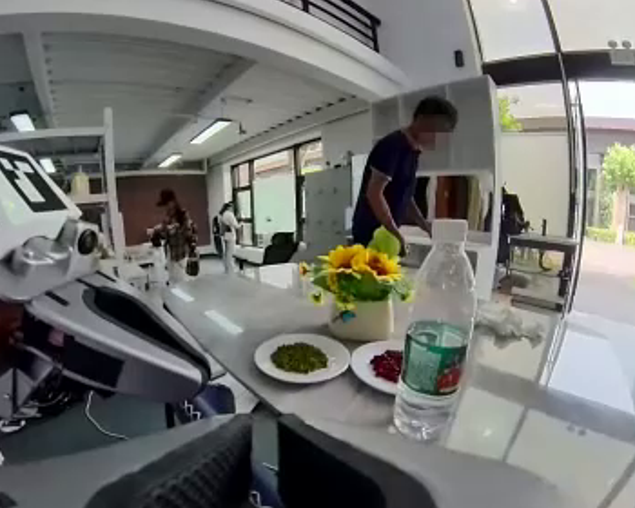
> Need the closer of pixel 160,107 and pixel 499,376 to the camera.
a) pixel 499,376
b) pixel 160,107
a
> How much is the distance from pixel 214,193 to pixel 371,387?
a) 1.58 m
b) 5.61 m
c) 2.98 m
b
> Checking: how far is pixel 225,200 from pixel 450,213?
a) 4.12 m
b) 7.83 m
a
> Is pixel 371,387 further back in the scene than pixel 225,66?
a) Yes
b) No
b
